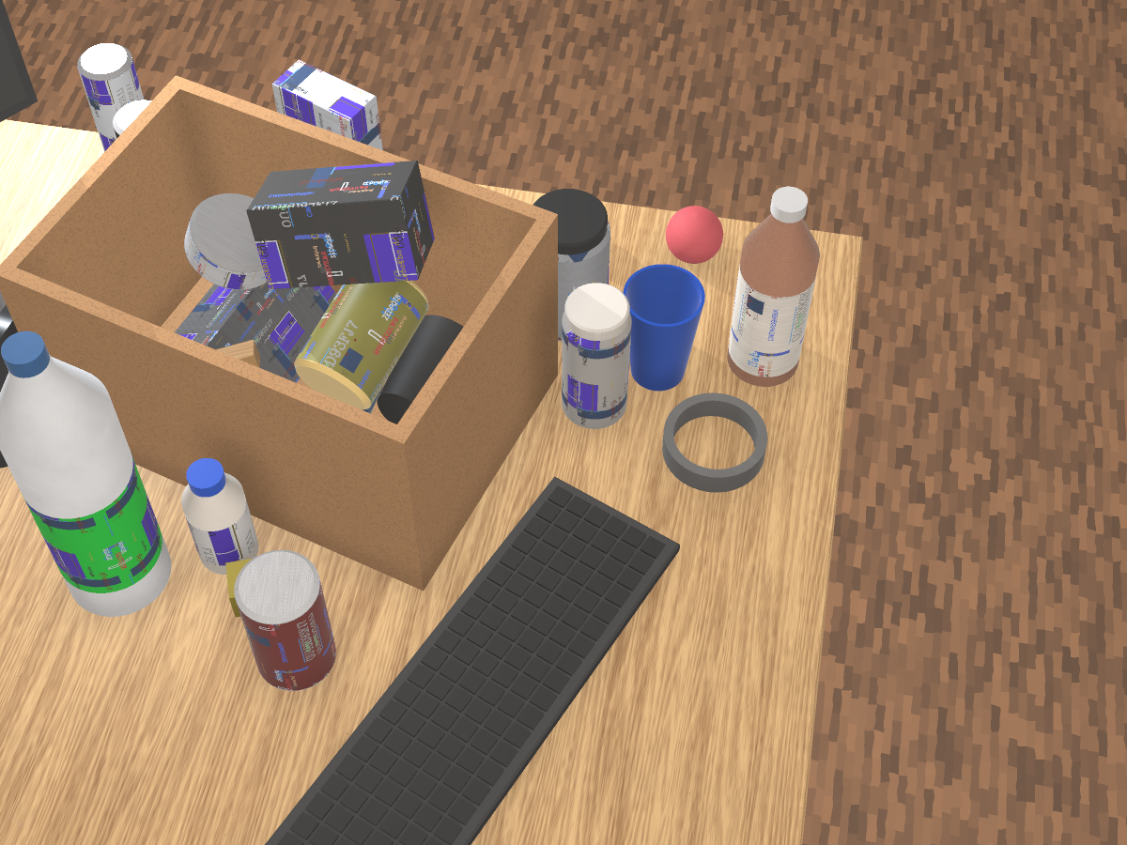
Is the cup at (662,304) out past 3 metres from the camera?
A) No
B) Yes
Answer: A
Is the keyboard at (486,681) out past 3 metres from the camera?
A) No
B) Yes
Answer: A
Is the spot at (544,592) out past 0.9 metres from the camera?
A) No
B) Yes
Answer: B
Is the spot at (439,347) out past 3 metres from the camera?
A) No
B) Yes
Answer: A
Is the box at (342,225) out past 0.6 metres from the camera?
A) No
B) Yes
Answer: B
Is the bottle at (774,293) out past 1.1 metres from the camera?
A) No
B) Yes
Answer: B
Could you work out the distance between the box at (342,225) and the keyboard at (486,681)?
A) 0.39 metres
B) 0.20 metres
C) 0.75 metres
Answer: A
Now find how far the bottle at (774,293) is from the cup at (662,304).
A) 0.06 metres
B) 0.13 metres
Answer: B
